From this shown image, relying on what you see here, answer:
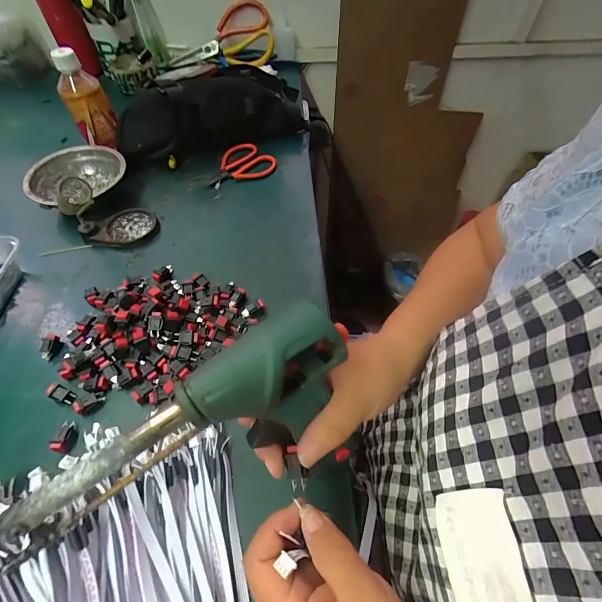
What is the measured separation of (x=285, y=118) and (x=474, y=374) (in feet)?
1.591

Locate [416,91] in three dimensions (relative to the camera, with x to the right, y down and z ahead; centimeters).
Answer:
(22.7, -41.1, 66.6)

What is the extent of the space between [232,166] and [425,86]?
43.1cm

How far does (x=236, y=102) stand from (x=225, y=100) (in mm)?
17

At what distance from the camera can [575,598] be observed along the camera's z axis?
138mm

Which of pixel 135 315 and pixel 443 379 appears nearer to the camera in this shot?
pixel 443 379

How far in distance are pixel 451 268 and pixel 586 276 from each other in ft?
0.504

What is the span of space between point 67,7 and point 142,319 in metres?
0.609

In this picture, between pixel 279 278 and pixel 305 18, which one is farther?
pixel 305 18

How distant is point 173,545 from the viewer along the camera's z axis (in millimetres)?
244

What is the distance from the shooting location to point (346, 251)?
1030 mm

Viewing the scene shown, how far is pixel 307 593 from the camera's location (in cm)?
18.0

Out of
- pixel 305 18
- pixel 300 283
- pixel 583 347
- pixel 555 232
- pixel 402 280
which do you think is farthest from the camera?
pixel 402 280

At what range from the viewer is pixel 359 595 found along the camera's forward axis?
175 millimetres

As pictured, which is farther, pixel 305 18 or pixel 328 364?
pixel 305 18

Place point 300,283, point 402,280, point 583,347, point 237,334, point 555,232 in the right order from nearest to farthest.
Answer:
point 583,347, point 555,232, point 237,334, point 300,283, point 402,280

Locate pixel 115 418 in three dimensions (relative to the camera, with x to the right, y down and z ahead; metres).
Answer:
(-0.173, 0.109, 0.316)

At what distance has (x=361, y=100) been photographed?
79.9cm

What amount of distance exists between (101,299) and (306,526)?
12.30 inches

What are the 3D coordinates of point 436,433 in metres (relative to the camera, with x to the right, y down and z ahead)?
(0.082, 0.080, 0.205)

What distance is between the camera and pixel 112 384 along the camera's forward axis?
0.325 metres

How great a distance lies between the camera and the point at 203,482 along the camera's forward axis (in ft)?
0.883

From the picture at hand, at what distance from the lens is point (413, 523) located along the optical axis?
24.8cm
